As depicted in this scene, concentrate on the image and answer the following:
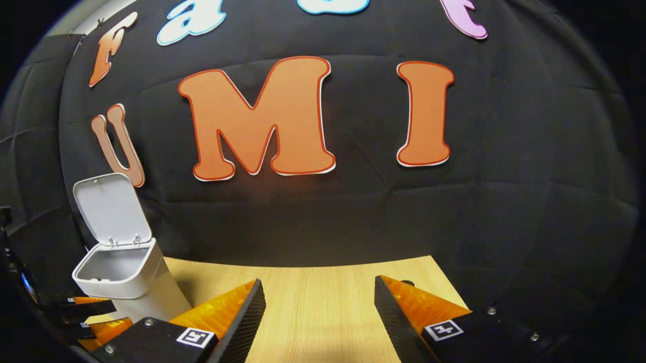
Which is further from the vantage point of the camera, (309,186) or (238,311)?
(309,186)

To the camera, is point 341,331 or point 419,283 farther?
point 419,283

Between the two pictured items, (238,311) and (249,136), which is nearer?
(238,311)

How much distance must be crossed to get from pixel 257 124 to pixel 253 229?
1.309ft

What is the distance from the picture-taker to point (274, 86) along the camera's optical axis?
1.795 feet

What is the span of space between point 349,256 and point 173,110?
2.764 feet

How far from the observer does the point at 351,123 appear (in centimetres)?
60.9

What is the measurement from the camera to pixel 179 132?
0.568 meters

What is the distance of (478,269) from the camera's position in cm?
89.8

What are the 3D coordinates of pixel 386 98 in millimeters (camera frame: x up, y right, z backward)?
(269, 185, -585)

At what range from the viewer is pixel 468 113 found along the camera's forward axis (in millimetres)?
608

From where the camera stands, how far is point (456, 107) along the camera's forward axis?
1.970 ft

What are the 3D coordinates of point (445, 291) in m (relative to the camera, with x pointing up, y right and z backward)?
(-0.448, 0.456, -0.630)

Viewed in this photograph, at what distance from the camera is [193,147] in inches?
23.31

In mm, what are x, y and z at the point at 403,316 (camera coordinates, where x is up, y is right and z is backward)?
(-79, 43, -91)

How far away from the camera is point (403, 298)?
4.35 inches

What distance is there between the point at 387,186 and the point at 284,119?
390 millimetres

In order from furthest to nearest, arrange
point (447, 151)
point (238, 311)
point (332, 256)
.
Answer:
point (332, 256)
point (447, 151)
point (238, 311)

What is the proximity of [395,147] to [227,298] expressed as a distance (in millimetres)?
633

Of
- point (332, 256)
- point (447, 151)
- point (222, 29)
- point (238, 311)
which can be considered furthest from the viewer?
point (332, 256)

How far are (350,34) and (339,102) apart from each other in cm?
24.9

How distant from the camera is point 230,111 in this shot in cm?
56.1

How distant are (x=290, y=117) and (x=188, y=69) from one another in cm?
37.2
